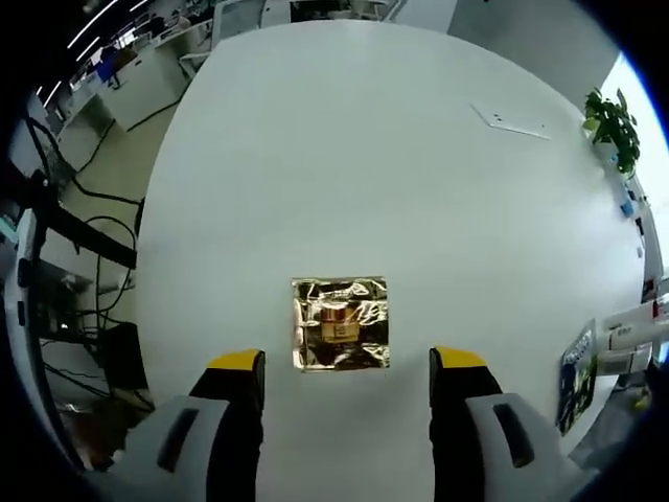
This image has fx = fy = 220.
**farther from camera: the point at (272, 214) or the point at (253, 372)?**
The point at (272, 214)

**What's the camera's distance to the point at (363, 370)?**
13.1 centimetres

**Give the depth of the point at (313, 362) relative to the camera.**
13.2 centimetres

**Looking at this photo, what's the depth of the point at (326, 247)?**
15.8 centimetres

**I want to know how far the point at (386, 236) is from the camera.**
16.1 centimetres

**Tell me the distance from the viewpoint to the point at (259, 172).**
17.9 centimetres

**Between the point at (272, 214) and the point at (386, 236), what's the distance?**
8.9 centimetres

